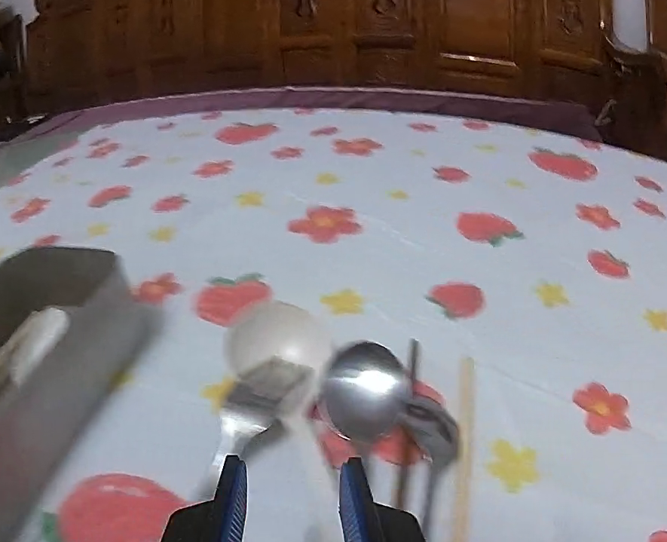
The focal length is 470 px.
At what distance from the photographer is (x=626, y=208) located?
38.1 centimetres

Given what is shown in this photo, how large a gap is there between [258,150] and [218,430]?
0.38m

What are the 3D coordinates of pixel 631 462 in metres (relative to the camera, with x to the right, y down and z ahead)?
(0.149, 0.084, 0.179)

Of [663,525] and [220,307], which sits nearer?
[663,525]

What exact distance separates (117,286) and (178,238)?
0.14 m

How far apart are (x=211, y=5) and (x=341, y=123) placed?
1.01 metres

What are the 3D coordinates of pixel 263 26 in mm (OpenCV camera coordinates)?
(-186, -736, 1232)

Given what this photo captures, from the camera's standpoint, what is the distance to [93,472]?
0.632ft

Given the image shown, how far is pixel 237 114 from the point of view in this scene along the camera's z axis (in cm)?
66.1

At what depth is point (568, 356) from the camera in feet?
0.78

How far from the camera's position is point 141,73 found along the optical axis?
4.659ft

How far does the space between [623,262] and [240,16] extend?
1301mm

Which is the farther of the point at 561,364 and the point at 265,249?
the point at 265,249

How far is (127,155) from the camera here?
0.58 m

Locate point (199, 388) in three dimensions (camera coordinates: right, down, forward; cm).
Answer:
(-7.2, 6.2, 23.5)

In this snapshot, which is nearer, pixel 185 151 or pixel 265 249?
pixel 265 249

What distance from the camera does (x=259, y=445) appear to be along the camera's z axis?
0.670 feet

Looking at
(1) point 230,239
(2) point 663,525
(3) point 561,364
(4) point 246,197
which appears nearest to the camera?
(2) point 663,525

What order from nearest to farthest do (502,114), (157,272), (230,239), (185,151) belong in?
(157,272), (230,239), (185,151), (502,114)

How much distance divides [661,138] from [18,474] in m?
0.79

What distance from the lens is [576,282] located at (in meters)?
0.29

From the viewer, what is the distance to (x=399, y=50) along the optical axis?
3.720ft

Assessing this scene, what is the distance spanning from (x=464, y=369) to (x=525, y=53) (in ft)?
3.55
